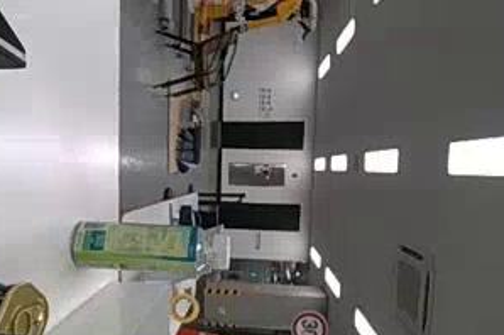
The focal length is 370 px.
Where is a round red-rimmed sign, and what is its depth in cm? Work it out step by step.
Location: (310, 325)
Endpoints: (291, 329), (327, 329)
Size in the image = 327 - 291 = 36 px
Real size ≈ 43.9 cm
Depth = focal length * real size / size in the image = 370 * 43.9 / 36 = 451.2 cm
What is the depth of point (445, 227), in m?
3.216
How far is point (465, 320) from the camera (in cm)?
283.1
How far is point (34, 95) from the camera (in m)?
0.347
